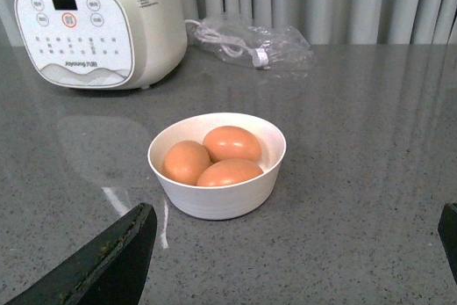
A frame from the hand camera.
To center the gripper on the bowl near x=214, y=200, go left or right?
left
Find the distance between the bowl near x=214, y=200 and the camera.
10.3 inches
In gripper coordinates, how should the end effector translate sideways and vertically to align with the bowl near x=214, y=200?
left 1.8 inches, then down 4.1 inches
